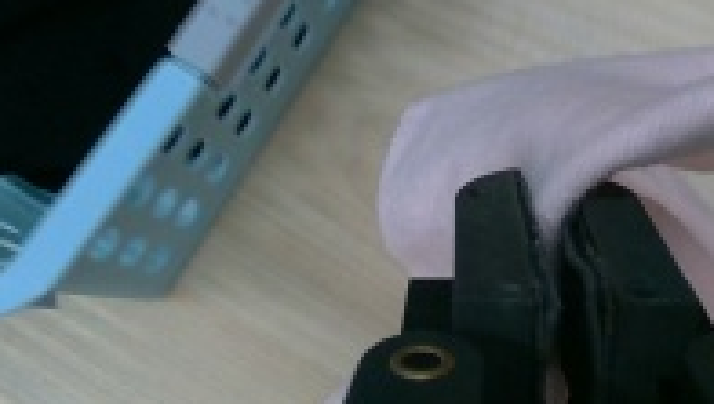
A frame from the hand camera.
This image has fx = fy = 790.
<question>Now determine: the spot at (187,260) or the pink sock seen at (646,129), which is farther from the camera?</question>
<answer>The spot at (187,260) is the more distant one.</answer>
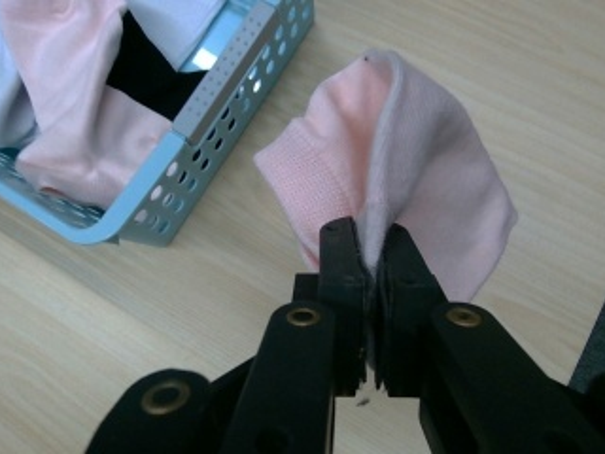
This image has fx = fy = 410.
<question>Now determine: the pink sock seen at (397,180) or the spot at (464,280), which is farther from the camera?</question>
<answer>The spot at (464,280) is the more distant one.</answer>
